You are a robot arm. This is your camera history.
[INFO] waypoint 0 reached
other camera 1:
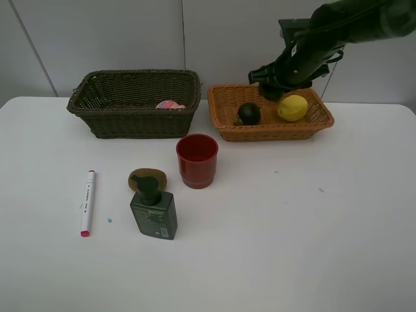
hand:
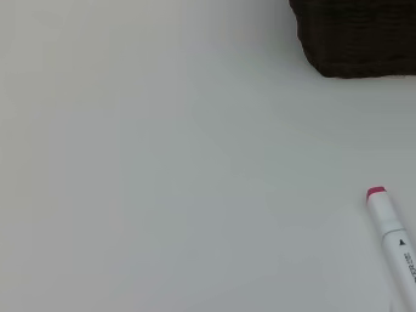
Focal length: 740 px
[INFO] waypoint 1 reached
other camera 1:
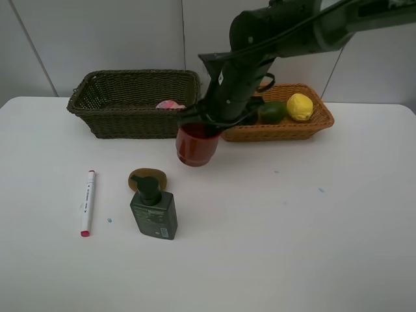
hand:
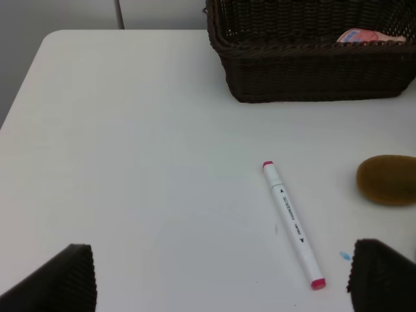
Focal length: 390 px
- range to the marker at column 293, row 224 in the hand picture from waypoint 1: 40.5 centimetres.
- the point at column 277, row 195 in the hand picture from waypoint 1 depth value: 42.9 centimetres.
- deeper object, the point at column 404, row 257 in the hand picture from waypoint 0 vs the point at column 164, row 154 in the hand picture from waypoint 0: The point at column 164, row 154 in the hand picture from waypoint 0.
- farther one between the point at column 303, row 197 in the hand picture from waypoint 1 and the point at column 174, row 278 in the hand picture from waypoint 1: The point at column 303, row 197 in the hand picture from waypoint 1.
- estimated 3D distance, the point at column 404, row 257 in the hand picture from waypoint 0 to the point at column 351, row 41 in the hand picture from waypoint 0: 17.0 centimetres.
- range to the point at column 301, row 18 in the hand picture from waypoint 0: 51.1 centimetres.
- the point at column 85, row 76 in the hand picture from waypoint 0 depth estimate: 56.8 centimetres.
